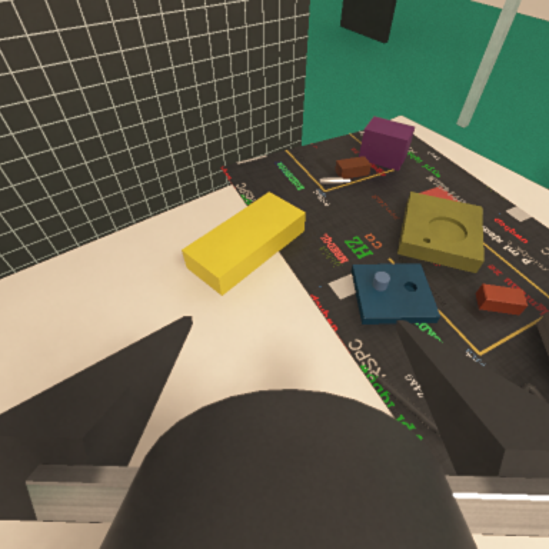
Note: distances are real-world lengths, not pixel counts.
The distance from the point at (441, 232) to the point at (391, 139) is 16.0 centimeters.
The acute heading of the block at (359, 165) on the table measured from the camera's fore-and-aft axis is 75 deg.
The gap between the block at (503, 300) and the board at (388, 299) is 4.7 centimeters.
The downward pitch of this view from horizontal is 50 deg.
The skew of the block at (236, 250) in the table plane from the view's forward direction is 43 deg.
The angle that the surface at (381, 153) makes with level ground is 90 deg.
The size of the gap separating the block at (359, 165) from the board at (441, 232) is 7.4 centimeters.
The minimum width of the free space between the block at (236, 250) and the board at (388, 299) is 7.8 centimeters.
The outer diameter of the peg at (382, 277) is 1.5 centimeters.
